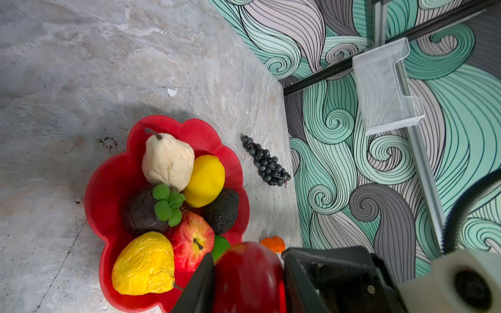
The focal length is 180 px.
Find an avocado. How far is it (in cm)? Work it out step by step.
Pixel: (221, 211)
Opposite edges: (215, 199), (234, 223)
Apparent size = √((234 − 215)² + (223 − 199)²) = 31 px
Physical size ≈ 5.3 cm
Depth = focal length × physical size / apparent size = 180 × 5.3 / 31 = 30.8 cm
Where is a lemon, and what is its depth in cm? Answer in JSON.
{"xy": [206, 180], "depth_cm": 27.1}
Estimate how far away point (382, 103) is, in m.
0.591
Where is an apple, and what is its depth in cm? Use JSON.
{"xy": [192, 238], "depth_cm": 22.5}
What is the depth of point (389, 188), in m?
0.615
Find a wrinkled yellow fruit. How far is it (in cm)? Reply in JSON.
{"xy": [143, 264], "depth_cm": 16.8}
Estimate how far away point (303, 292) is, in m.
0.064
